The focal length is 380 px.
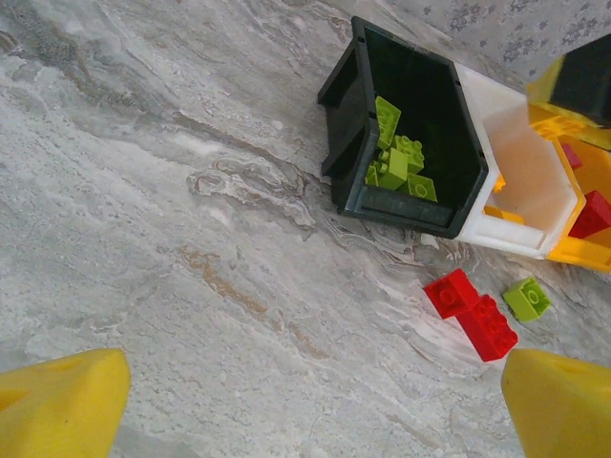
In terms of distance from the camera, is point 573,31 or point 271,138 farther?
point 573,31

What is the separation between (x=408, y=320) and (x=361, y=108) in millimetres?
174

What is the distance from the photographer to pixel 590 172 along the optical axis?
1.451 ft

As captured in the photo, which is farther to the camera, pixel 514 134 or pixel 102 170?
pixel 514 134

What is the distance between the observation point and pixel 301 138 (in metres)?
0.348

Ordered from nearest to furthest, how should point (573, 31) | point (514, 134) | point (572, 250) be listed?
point (572, 250) < point (514, 134) < point (573, 31)

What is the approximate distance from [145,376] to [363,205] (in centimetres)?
18.9

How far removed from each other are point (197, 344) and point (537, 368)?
193 mm

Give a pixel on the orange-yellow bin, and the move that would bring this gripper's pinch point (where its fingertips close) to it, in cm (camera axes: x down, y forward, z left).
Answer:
(574, 254), offset (-0.9, 30.1, -28.0)

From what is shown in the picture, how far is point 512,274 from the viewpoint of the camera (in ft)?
1.286

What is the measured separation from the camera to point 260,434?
220mm

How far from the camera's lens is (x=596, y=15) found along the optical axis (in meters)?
0.568

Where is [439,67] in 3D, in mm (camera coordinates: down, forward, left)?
(-163, 373, -130)

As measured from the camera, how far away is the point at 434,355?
30.1cm

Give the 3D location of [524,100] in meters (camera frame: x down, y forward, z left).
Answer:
(-0.146, 0.418, -0.242)

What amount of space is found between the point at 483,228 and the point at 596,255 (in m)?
0.177

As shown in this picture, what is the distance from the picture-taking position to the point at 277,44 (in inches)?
15.60

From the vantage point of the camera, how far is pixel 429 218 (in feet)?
1.050
